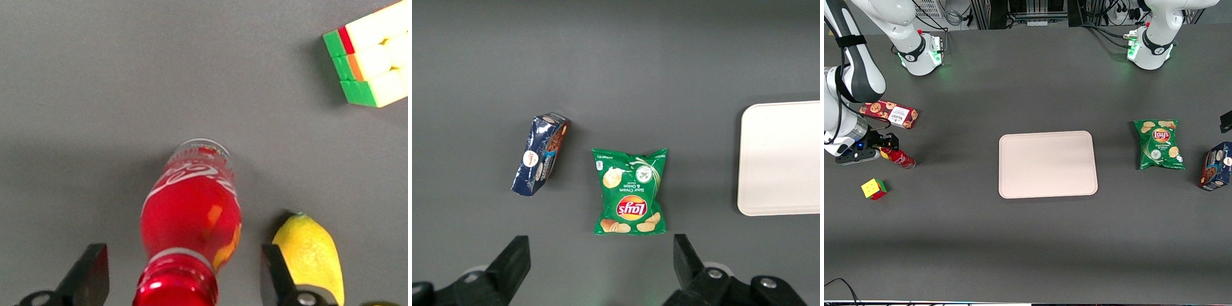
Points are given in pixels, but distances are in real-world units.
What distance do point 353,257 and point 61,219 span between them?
9.52 inches

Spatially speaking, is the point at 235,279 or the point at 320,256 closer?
the point at 320,256

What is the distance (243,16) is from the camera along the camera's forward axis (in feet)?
0.929

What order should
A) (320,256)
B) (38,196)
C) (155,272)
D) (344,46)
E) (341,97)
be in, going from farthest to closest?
(38,196)
(341,97)
(320,256)
(344,46)
(155,272)

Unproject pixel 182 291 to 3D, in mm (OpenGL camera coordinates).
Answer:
(-7, -44, -125)

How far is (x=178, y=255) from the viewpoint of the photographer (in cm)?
13.8

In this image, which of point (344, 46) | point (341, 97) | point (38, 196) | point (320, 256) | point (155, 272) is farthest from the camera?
point (38, 196)

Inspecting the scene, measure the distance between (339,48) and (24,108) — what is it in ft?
0.792

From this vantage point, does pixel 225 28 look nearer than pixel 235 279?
Yes

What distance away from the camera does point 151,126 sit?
0.301m

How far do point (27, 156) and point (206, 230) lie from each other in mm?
206

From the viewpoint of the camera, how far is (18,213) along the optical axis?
31.9 centimetres

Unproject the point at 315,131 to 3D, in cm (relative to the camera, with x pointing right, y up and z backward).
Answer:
(8.7, 1.7, -29.9)

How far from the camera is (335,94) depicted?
0.293 m

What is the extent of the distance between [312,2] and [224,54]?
7.6 centimetres

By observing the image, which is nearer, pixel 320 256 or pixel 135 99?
pixel 320 256

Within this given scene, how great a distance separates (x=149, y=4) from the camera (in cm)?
28.3

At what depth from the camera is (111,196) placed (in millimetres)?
314

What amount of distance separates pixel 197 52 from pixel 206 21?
24 millimetres

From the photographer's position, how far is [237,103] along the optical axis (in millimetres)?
296

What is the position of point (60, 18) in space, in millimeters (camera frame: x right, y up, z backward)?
(-110, 103, -286)

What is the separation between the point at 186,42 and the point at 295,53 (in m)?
0.084

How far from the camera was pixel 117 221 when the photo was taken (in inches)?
12.51
